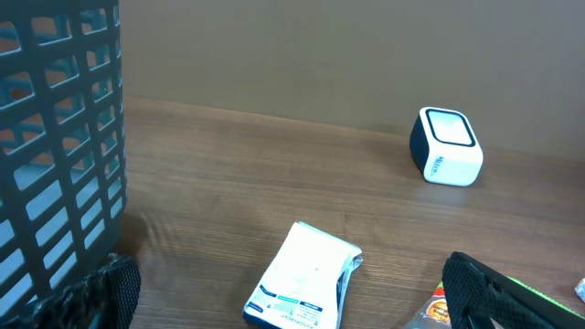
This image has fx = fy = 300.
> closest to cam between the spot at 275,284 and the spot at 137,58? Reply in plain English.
The spot at 275,284 is the nearer one.
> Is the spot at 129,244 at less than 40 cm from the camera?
Yes.
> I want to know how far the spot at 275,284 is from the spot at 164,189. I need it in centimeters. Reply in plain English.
Around 20.9 cm.
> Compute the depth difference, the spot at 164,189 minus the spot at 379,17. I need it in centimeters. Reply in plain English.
Approximately -13.0 cm.
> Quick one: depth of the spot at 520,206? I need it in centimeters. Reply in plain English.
Approximately 45.9 cm.
